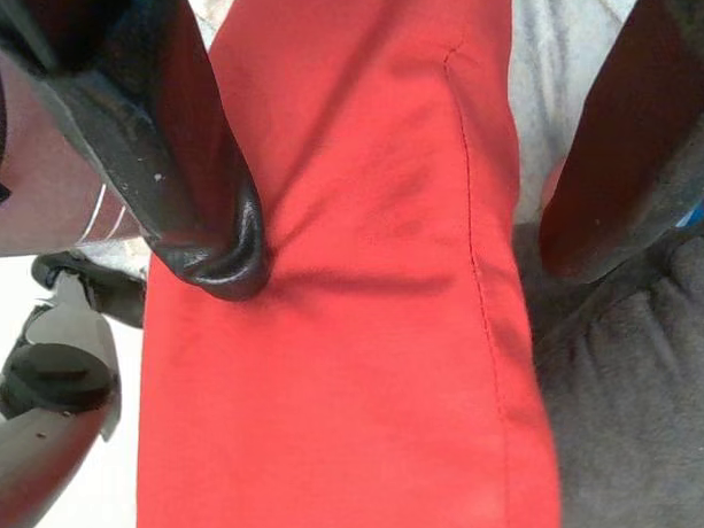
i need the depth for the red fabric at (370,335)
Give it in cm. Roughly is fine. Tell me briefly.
The camera sees the red fabric at (370,335) at a depth of 9 centimeters.
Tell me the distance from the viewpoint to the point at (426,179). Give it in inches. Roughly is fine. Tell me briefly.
In this image, the depth of the point at (426,179) is roughly 3 inches.
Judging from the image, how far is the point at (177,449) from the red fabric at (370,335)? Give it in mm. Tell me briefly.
From the point at (177,449) to the red fabric at (370,335) it is 57 millimeters.
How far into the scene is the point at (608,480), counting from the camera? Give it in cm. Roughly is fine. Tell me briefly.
In camera coordinates, the point at (608,480) has a depth of 21 centimeters.
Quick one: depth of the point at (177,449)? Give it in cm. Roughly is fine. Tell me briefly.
The camera sees the point at (177,449) at a depth of 11 centimeters.
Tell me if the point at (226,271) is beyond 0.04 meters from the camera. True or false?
True
